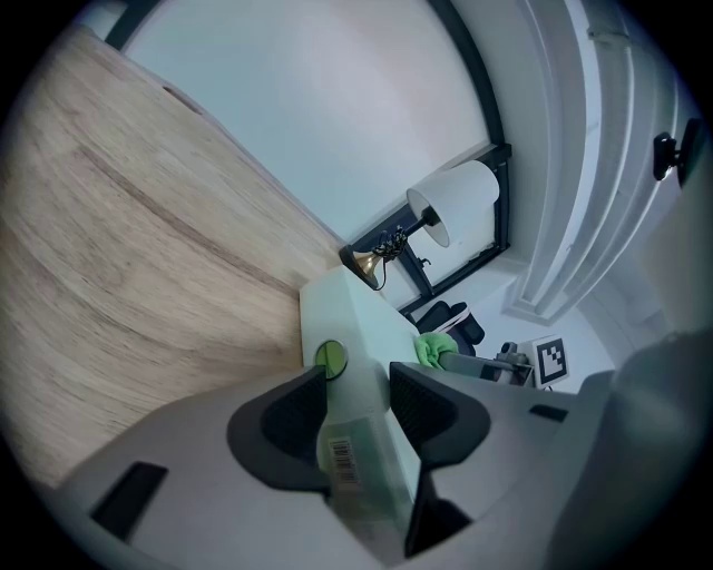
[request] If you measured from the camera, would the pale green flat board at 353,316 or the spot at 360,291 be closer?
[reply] The pale green flat board at 353,316, by the look of it.
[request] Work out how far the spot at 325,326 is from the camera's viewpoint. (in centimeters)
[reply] I'd estimate 12.2 centimeters.
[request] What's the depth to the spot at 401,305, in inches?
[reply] Around 60.8 inches.
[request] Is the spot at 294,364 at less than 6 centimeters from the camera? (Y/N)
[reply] N.
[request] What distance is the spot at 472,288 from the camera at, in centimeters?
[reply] It's 126.7 centimeters away.
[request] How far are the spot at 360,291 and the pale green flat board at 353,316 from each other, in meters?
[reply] My estimate is 0.031 meters.
